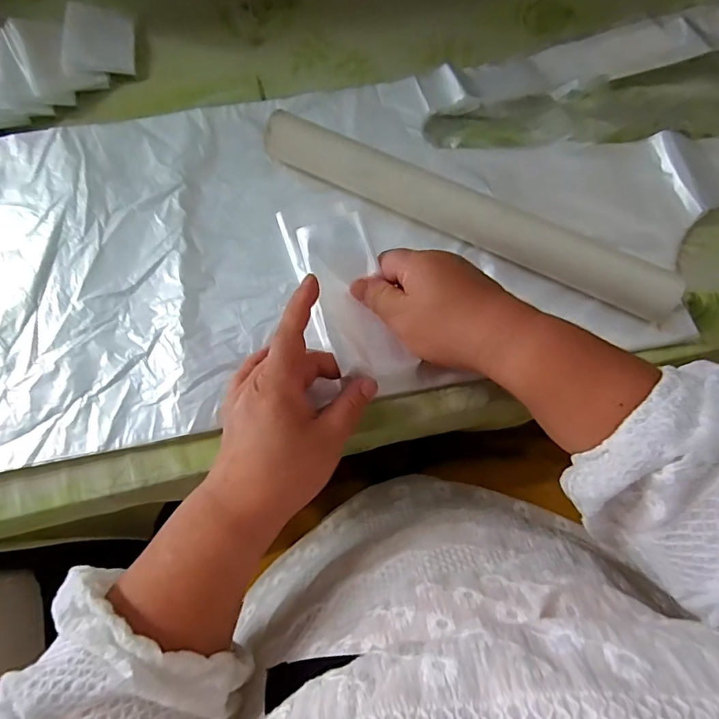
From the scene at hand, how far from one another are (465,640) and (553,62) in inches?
19.74

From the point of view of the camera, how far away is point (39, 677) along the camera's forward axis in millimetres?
234

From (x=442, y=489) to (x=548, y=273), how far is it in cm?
20.6

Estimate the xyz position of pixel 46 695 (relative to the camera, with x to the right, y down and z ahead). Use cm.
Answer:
(-14.7, 15.8, 22.7)

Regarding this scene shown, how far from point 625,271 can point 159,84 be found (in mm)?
467

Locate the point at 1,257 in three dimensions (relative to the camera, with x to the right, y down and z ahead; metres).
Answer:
(-0.303, -0.086, 0.410)

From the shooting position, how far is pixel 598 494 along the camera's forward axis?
0.882 feet

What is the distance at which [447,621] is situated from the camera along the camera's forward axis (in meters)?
0.249

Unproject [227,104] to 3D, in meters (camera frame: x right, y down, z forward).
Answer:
(-0.128, -0.248, 0.469)

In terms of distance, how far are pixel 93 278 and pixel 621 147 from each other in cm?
48.0

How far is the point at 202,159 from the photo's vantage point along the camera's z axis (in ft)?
1.460

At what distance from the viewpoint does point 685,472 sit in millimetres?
244

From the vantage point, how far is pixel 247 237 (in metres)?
0.420

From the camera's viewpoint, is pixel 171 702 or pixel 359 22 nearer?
pixel 171 702

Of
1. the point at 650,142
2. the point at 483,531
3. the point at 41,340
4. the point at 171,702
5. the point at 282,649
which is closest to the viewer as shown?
the point at 171,702

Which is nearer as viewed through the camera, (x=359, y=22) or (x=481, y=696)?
(x=481, y=696)

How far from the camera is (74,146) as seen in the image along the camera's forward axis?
1.455 feet

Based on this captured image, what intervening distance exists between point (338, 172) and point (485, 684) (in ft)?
1.226

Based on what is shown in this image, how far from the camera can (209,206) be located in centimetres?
43.1

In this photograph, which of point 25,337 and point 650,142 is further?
point 650,142

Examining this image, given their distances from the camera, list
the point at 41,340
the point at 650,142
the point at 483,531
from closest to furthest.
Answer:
1. the point at 483,531
2. the point at 41,340
3. the point at 650,142

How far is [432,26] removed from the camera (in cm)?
50.5

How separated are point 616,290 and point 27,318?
47.2 cm
